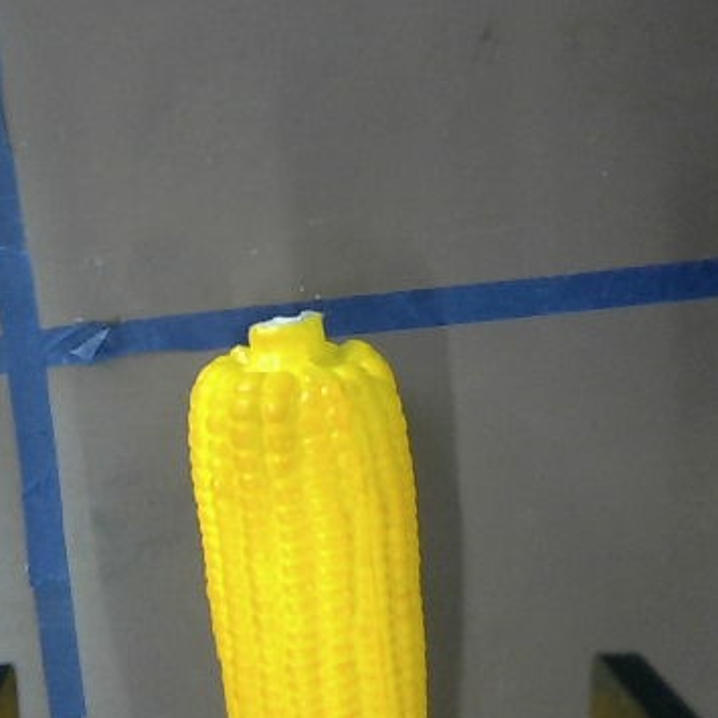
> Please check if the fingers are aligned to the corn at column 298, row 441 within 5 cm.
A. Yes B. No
A.
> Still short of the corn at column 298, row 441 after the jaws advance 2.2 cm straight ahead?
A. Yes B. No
A.
